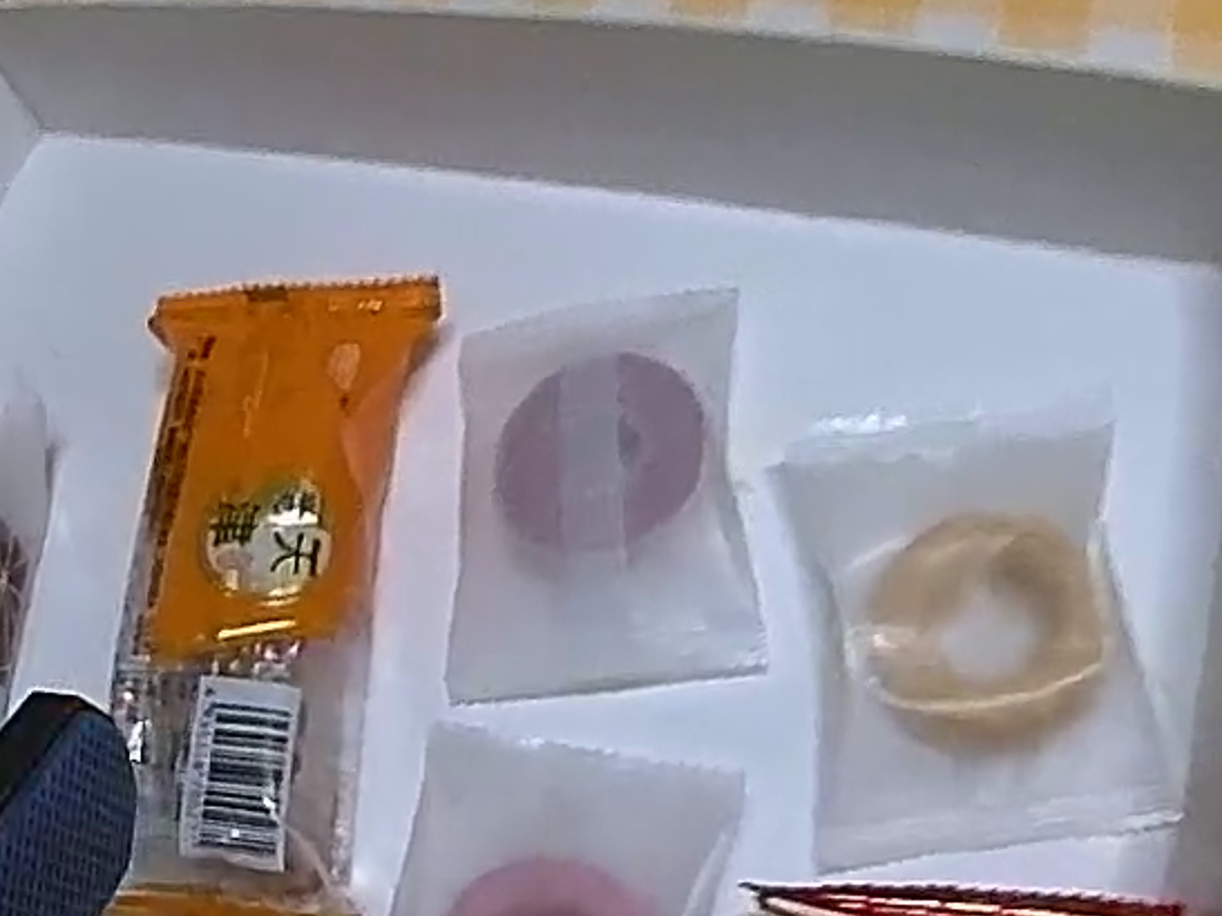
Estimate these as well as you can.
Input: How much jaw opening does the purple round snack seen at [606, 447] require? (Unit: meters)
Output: Probably around 0.040 m.
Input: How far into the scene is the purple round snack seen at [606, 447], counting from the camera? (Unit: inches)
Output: Depth: 10.2 in.
